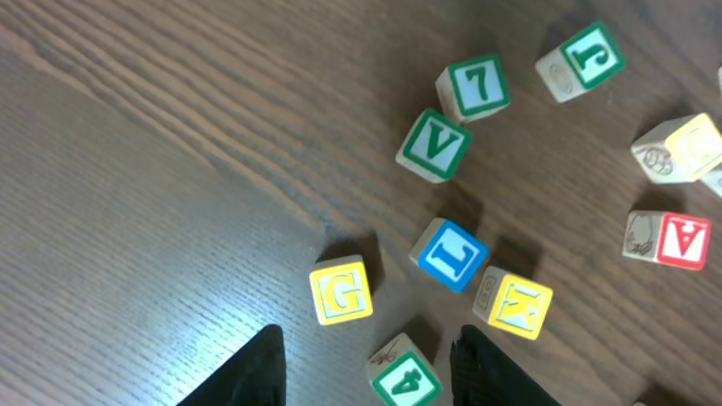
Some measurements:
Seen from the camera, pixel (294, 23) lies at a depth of 10.1 in.
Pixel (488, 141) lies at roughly 10.3 in from the camera.
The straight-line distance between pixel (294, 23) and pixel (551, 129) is 6.8 in.
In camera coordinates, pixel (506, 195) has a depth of 10.3 in.
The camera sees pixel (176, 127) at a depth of 10.0 in.
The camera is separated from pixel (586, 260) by 10.4 in.
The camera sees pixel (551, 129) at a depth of 10.3 in.
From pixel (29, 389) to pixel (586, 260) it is 13.8 in.
